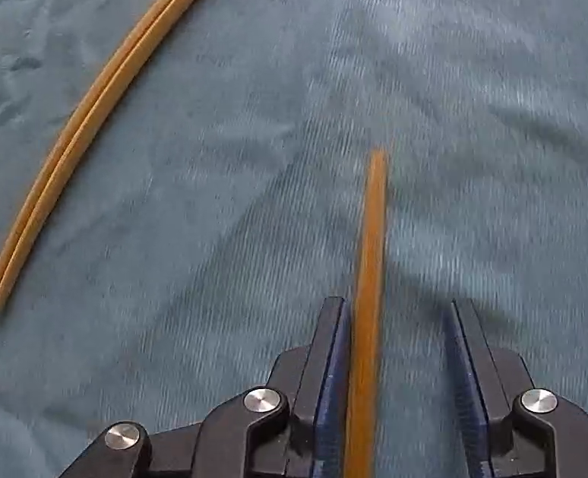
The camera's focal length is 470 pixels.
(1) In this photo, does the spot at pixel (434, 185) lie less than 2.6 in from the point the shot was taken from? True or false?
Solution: False.
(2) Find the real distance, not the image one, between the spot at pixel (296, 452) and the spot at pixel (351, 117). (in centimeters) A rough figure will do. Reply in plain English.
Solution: From the spot at pixel (296, 452) to the spot at pixel (351, 117) it is 11 cm.
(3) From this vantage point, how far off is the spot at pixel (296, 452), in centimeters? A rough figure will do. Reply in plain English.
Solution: The range from the camera to the spot at pixel (296, 452) is 7 cm.
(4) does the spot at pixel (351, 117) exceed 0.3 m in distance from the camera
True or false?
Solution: False.
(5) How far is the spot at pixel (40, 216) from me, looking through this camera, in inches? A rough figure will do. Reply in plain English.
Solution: The distance between the lens and the spot at pixel (40, 216) is 6 in.
